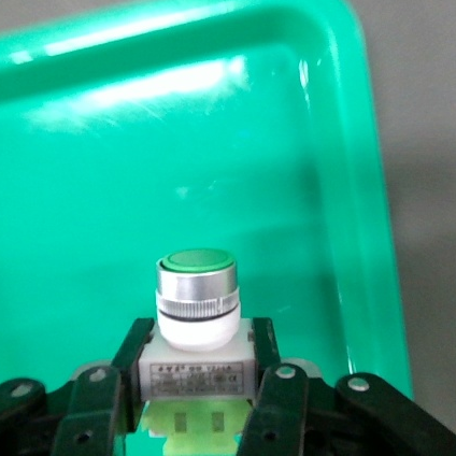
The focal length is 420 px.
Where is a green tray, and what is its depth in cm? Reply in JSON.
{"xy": [70, 152], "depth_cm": 21.6}
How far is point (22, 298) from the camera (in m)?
0.234
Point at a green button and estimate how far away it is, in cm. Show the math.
Pixel: (203, 259)
Edges: (161, 260), (233, 260)
Size in pixels = 233 - 161 = 72 px
Physical size ≈ 2.4 cm
Depth = focal length · physical size / size in pixels = 420 · 2.4 / 72 = 14.0 cm
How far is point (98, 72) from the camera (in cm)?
20.2
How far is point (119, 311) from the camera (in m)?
0.232
